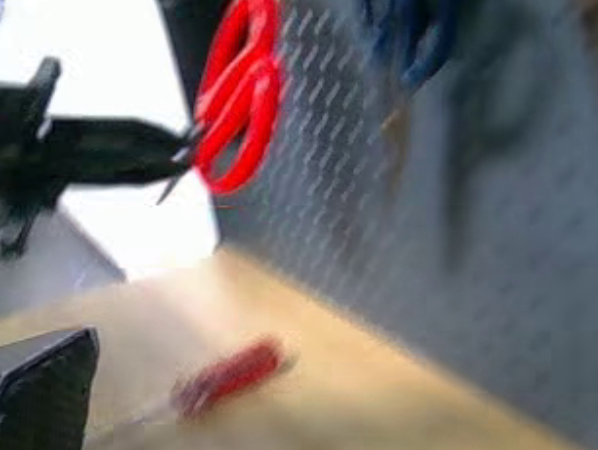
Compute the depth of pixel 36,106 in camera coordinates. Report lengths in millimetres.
396
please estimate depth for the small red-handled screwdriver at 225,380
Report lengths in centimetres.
56.1
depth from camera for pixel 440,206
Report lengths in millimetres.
458
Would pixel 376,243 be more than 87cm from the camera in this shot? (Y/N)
N
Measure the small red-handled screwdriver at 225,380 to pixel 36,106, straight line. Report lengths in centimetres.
25.3
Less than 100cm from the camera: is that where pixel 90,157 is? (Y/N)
Y
